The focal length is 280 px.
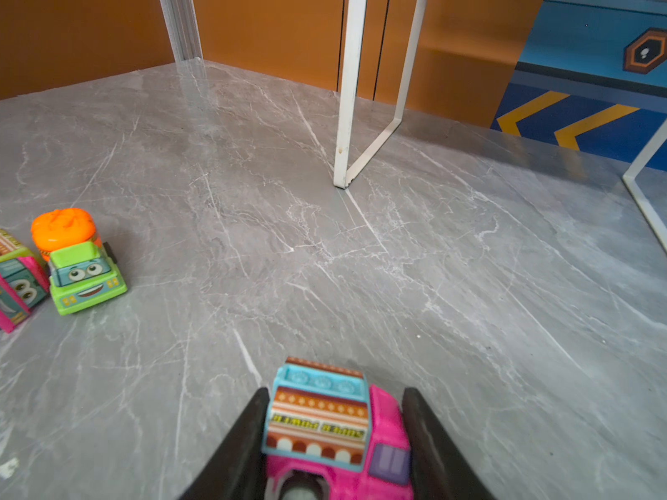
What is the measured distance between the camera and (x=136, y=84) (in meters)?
0.420

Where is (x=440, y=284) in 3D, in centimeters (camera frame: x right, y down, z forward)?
(7.3, 2.2, 19.1)

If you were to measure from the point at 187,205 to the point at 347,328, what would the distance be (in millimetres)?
161

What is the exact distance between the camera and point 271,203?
0.240 m

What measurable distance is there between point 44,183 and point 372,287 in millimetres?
279

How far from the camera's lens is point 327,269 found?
19.2cm

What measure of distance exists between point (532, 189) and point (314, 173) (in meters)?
0.232

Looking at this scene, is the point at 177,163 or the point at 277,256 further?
the point at 177,163

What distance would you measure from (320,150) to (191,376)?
24.6 cm

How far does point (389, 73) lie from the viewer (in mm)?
470

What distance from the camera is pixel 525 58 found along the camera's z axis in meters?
0.384

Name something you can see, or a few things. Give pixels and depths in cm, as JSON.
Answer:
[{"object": "pink truck", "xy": [319, 426], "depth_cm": 7.7}]

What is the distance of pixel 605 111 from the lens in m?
0.379

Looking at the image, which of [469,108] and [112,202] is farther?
[469,108]

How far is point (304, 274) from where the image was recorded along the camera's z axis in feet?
0.617

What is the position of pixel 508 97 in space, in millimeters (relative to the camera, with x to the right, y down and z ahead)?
(268, -218, 418)

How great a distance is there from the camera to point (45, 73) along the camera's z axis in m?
0.401

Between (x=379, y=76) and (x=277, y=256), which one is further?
(x=379, y=76)
